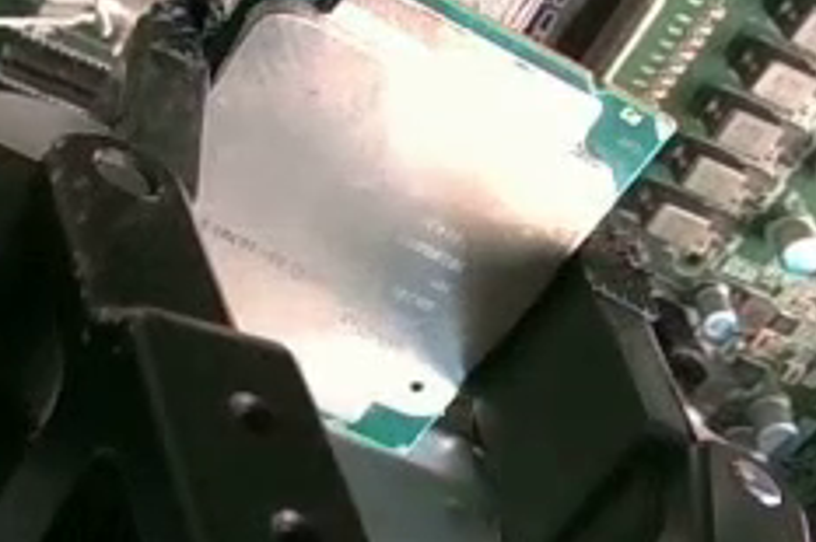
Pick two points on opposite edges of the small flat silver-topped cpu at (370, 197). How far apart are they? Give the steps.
Actual span ≈ 4.2 cm
Edge pixels: (207, 104), (538, 293)
Apparent span = √((538 − 207)² + (293 − 104)²) = 381 px
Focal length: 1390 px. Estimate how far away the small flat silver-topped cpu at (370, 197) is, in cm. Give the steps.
Distance from the camera = focal length × actual span / apparent span = 1390 × 4.2 / 381 = 15.3 cm
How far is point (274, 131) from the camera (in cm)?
14.1
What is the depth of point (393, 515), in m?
0.27
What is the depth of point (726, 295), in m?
0.26
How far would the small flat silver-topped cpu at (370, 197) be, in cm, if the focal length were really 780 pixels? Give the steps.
Distance from the camera = focal length × actual span / apparent span = 780 × 4.2 / 381 = 8.6 cm
